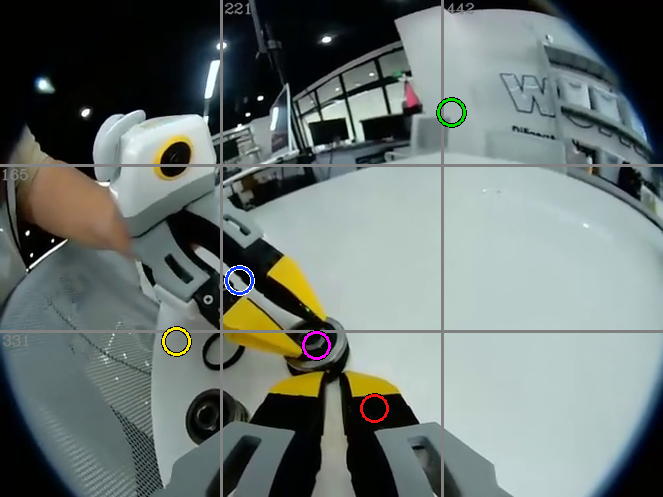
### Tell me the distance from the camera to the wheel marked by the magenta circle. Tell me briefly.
Roughly 12.4 centimetres.

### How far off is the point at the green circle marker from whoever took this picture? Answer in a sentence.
The camera is 154.2 centimetres from the point at the green circle marker.

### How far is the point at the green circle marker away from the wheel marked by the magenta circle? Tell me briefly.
Somewhere around 238.8 centimetres.

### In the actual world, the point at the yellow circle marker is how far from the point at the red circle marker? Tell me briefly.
roughly 21.1 centimetres

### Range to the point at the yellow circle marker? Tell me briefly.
About 17.5 centimetres from the camera.

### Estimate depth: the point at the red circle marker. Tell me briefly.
Estimated at 6.9 centimetres.

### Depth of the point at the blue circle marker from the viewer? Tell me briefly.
Maybe 25.0 centimetres.

